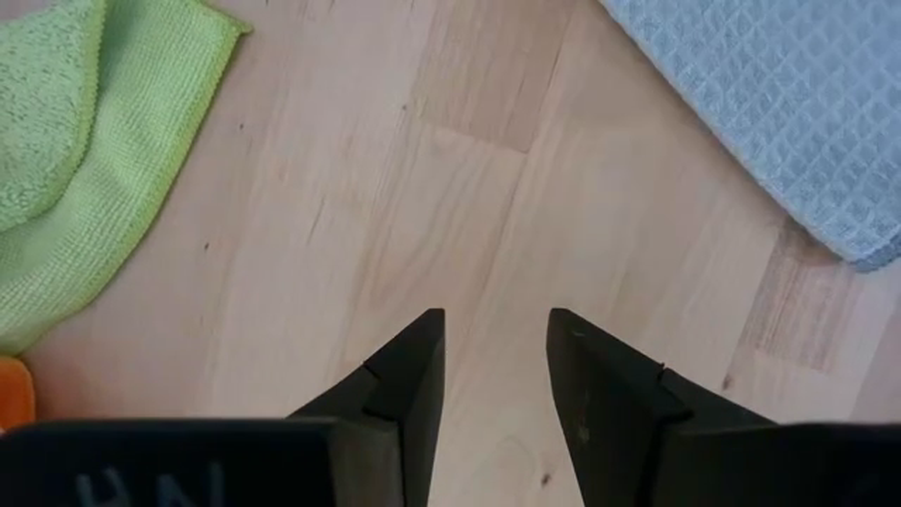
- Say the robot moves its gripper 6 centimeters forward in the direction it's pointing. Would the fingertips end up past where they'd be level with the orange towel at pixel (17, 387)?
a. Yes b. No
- a. Yes
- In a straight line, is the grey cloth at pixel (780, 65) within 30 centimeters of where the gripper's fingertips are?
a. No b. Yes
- b. Yes
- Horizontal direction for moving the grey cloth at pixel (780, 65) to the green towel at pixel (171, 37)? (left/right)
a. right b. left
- b. left
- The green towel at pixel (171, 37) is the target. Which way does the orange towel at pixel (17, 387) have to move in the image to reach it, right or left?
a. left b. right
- b. right
